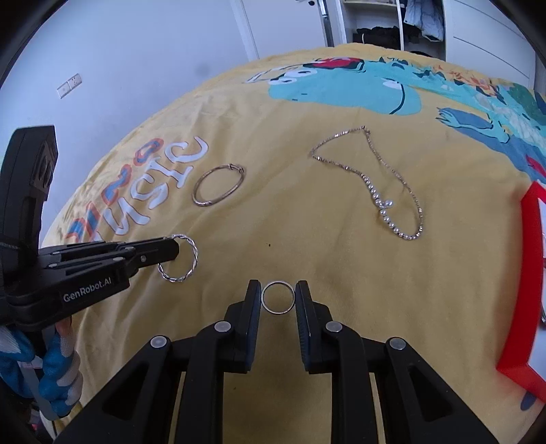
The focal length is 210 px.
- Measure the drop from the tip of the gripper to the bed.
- I'd estimate 1.5 centimeters.
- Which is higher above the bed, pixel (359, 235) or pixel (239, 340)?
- Pixel (239, 340) is higher.
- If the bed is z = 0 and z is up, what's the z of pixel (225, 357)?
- It's 6.6 centimeters up.
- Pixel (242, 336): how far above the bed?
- It's 6.1 centimeters up.
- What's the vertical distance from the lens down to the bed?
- It's 14.0 centimeters up.
